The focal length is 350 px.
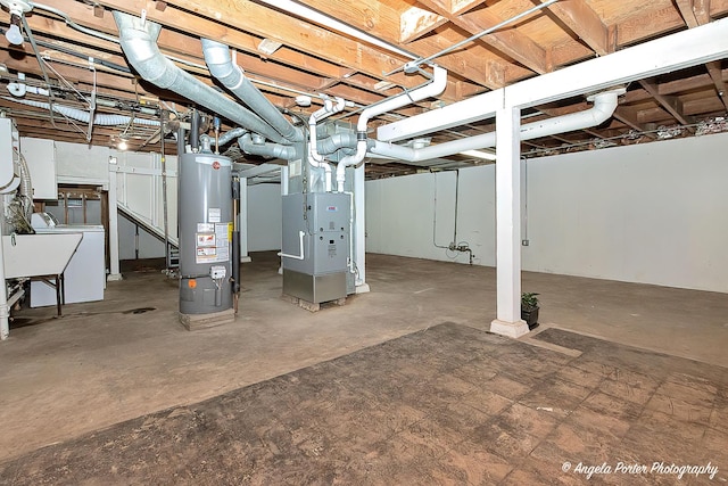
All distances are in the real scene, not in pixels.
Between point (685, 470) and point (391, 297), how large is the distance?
3.50 meters

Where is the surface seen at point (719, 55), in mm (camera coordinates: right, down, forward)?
(2244, -1185, 2199)

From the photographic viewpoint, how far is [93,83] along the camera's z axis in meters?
3.11

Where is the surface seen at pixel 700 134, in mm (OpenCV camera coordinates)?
(4957, -1594, 5137)

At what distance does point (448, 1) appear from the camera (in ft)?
6.66

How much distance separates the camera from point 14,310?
4.00 metres

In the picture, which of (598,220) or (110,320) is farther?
(598,220)

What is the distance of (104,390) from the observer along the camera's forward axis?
2.23 metres

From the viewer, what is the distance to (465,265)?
788cm

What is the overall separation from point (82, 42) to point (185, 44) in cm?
67

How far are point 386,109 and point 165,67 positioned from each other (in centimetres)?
199

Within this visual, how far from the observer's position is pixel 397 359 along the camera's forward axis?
2.70 meters

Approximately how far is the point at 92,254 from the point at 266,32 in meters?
4.11

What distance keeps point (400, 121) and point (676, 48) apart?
256cm

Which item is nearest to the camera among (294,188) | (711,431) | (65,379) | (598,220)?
(711,431)

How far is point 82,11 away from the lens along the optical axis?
2.12 m

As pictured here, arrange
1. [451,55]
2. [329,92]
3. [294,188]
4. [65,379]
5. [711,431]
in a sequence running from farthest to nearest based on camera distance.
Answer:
[294,188], [329,92], [451,55], [65,379], [711,431]

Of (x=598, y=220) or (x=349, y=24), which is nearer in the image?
(x=349, y=24)

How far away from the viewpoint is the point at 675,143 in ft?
17.6

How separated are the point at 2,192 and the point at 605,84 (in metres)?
5.31

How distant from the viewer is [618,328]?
136 inches

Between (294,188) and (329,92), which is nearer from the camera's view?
(329,92)

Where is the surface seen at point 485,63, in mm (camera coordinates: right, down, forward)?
(1069, -1585, 3072)
